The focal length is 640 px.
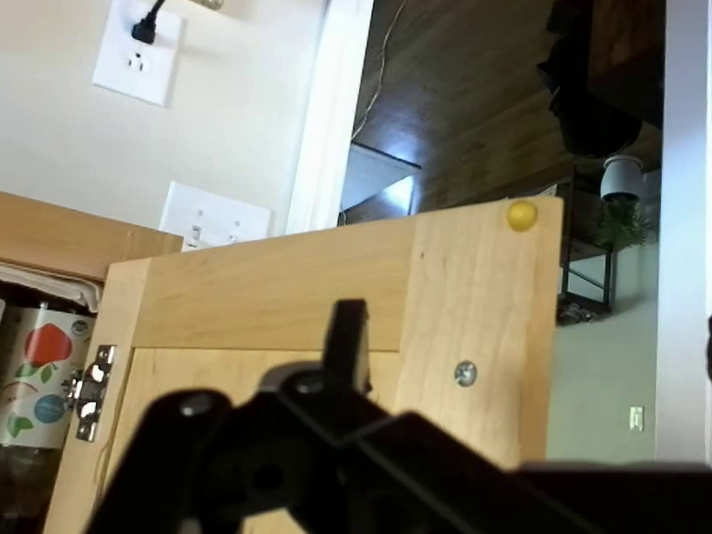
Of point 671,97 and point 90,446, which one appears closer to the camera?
point 90,446

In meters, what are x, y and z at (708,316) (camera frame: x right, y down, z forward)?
(0.733, 0.104, 1.264)

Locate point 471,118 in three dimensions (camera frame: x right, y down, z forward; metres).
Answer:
(0.601, -0.771, 3.261)

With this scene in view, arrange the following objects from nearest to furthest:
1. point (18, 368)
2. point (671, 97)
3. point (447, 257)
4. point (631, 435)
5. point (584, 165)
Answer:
point (447, 257) → point (18, 368) → point (671, 97) → point (631, 435) → point (584, 165)

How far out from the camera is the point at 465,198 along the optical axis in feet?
14.431

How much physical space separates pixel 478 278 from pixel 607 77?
183.0 cm

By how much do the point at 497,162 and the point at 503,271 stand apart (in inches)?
143.83

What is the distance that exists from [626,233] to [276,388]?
3656 mm

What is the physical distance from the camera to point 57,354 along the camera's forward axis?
0.484m

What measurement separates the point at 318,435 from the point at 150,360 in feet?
0.968

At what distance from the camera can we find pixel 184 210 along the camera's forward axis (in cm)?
79.6

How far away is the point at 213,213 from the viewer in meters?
0.812

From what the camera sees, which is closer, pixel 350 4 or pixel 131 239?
pixel 131 239

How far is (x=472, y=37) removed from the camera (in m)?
2.581

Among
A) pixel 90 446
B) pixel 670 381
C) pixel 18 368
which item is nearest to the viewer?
pixel 90 446

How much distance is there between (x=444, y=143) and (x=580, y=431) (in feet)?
5.981

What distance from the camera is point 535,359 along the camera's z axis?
0.201 m

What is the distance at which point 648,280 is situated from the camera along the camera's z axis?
3.369 metres

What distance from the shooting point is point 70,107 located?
761 millimetres

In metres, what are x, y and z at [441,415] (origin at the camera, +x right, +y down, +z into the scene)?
(0.029, 0.051, 0.217)

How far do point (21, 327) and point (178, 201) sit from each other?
33.3 cm

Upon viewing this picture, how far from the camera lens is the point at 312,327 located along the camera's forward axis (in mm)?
281

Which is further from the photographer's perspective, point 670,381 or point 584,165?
point 584,165
